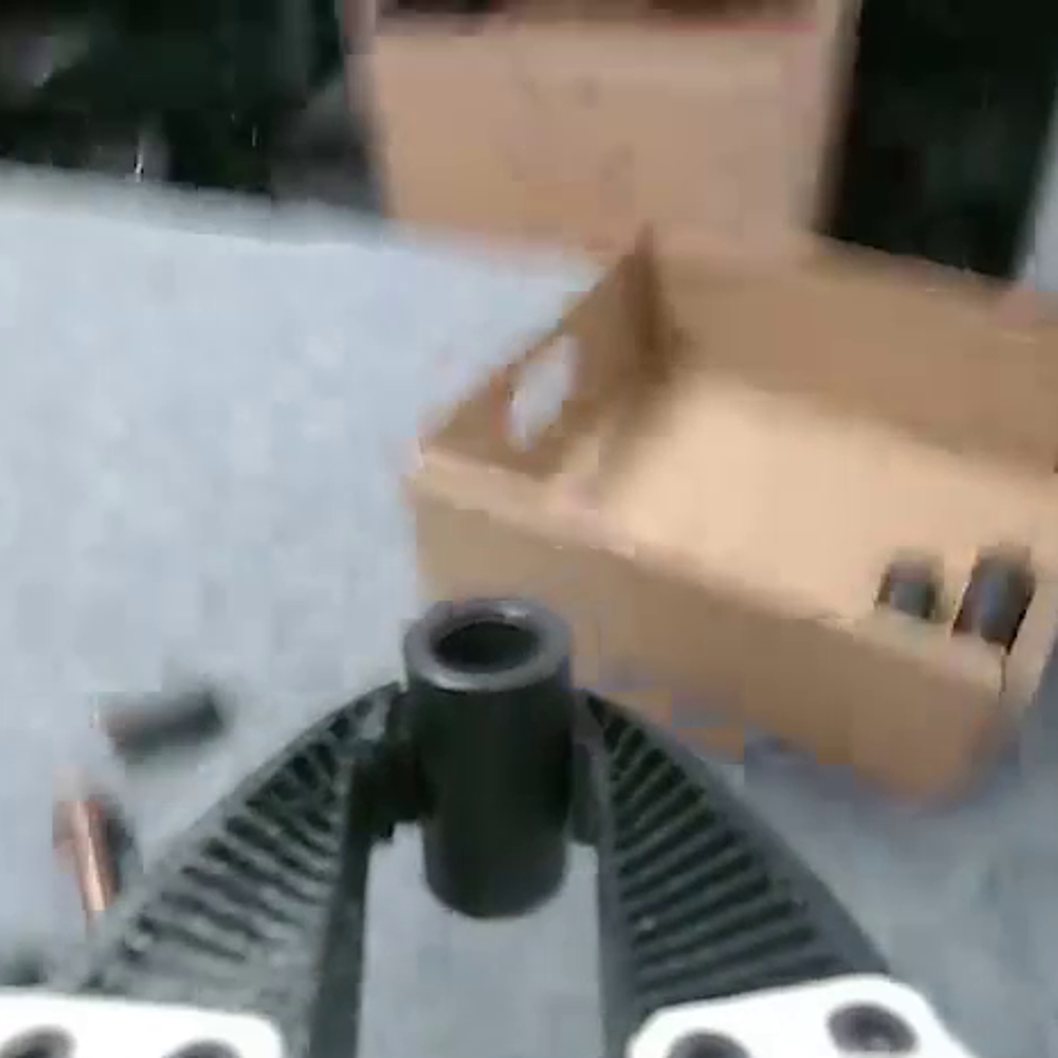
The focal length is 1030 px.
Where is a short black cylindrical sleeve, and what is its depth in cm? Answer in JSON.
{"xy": [490, 763], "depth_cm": 11.9}
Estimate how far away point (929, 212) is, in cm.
132.9
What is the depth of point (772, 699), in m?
0.313
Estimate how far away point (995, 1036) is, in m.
0.251
